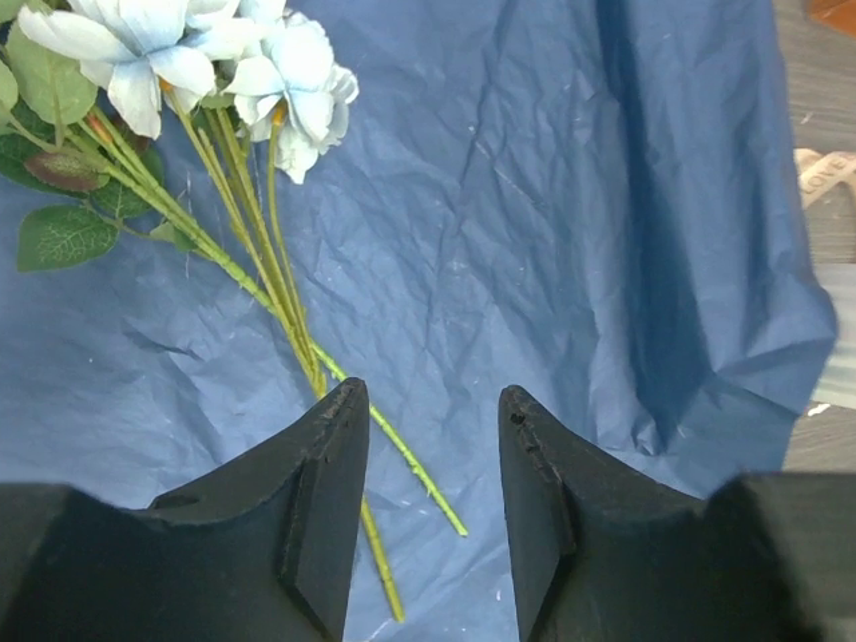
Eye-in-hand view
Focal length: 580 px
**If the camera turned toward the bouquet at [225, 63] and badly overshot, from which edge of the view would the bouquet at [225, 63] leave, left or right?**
Right

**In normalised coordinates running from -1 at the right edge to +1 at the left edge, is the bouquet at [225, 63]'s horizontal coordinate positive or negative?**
Positive

